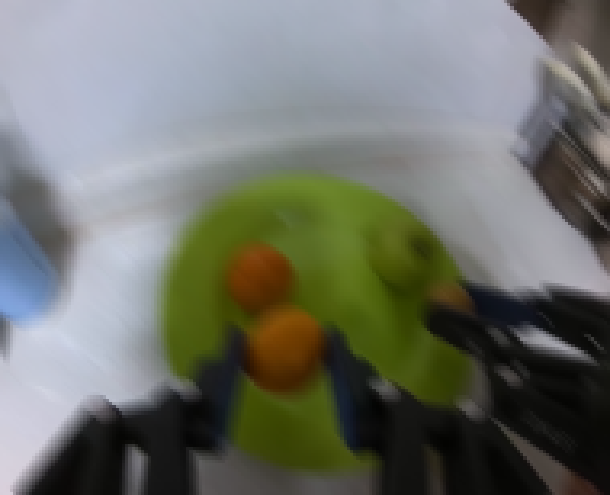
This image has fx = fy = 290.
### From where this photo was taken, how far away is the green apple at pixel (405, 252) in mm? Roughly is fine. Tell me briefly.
About 181 mm.

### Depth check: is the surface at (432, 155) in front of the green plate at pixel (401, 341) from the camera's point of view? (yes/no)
no

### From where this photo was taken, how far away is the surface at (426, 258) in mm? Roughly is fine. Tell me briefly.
Maybe 184 mm.

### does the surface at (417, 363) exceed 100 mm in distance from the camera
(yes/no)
yes

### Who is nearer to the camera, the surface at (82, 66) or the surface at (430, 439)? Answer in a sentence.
The nearer one is the surface at (430, 439).

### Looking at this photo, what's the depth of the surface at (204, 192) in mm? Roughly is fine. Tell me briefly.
Close to 233 mm.

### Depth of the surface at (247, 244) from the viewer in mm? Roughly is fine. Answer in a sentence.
It's roughly 207 mm from the lens.

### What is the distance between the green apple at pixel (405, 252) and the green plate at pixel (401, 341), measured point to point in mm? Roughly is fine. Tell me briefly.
~63 mm

